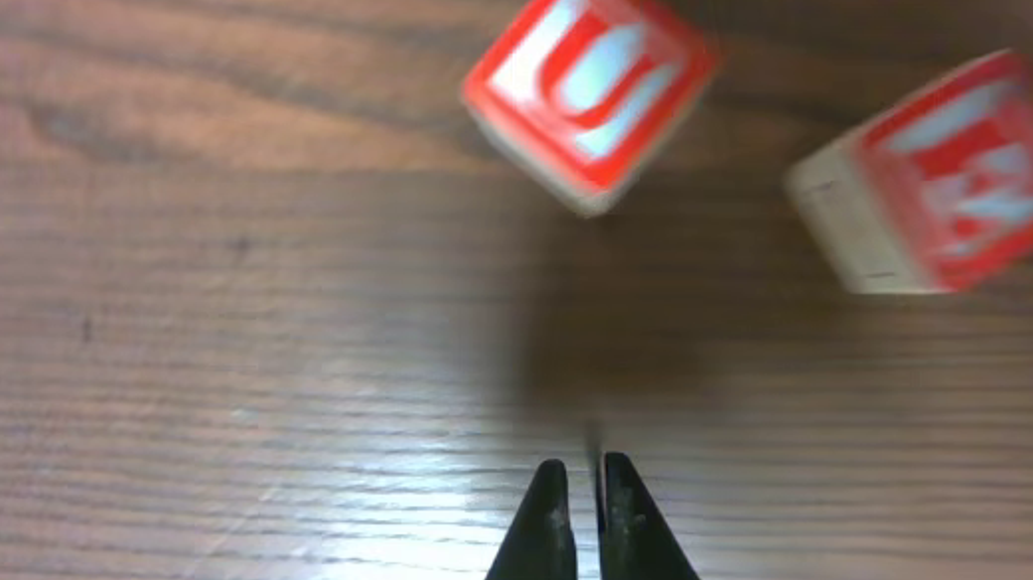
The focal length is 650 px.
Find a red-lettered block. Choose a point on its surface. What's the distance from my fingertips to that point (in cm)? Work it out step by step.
Where the fingertips would meet: at (568, 517), depth ≈ 9.5 cm
Red-lettered block: at (590, 76), depth ≈ 10.4 cm
Forward = object depth - fingertip depth = 10.4 - 9.5 = 0.9 cm
Right of the fingertips ≈ 0.4 cm
Down from the fingertips ≈ -6.8 cm
Distance = √(forward² + right² + down²) = √(0.9² + 0.4² + (-6.8)²) = 6.9 cm
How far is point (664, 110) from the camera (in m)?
0.104
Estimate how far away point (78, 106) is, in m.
0.138
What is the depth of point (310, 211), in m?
0.136
